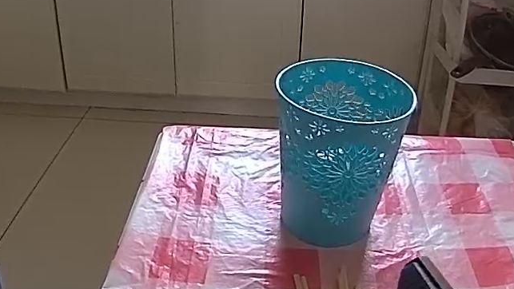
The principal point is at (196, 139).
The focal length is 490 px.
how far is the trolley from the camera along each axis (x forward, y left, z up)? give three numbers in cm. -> (104.3, -78.0, 11.3)
